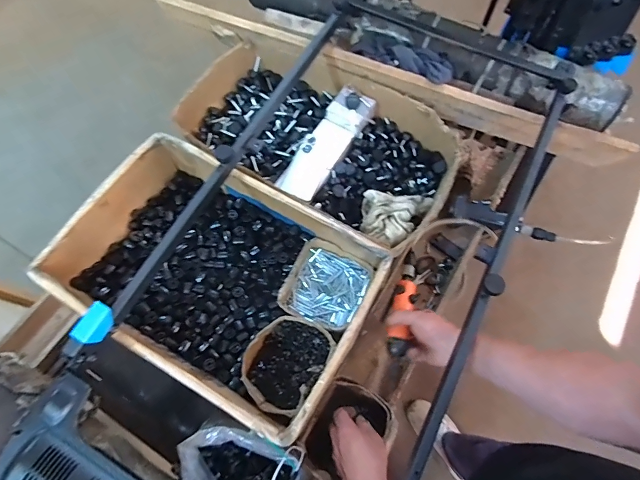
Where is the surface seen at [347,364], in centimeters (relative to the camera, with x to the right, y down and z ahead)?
(5.8, 26.2, 78.9)

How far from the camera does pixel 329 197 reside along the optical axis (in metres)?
0.809

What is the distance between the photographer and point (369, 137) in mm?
864

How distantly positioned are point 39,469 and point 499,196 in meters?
0.952

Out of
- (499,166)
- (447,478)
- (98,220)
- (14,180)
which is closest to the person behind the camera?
(98,220)

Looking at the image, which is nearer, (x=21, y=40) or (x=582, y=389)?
(x=582, y=389)

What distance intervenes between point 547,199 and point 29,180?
227.6 cm

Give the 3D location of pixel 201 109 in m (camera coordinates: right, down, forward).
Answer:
(-0.278, -0.305, 0.879)

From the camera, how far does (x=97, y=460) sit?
475 mm

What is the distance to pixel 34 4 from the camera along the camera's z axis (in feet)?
6.304

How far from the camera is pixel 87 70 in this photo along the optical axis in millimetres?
1874

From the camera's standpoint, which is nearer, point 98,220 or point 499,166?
point 98,220

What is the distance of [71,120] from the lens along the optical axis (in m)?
1.834

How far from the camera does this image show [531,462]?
813 millimetres

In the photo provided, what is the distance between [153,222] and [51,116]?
5.066 ft

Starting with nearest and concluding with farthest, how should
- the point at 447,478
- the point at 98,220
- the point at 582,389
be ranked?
the point at 582,389 → the point at 98,220 → the point at 447,478

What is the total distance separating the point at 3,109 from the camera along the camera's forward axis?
6.037 feet

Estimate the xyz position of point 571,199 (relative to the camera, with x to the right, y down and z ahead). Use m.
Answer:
(0.987, -0.158, 1.470)

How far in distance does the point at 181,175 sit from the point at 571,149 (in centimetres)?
83.4

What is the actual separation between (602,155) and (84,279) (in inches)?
41.56

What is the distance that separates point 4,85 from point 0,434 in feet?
6.708

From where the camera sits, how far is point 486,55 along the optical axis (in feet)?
2.487
